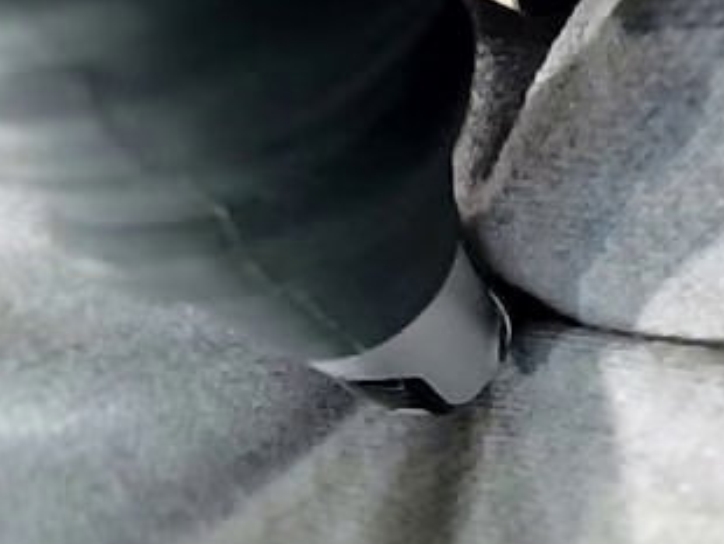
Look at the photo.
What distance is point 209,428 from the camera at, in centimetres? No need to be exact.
11 cm

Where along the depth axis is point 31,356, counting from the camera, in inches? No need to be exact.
4 in

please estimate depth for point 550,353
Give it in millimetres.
90 mm

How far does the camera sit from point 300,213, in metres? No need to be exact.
0.07 m

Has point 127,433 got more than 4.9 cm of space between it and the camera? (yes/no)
Yes

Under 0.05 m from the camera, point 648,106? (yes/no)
No

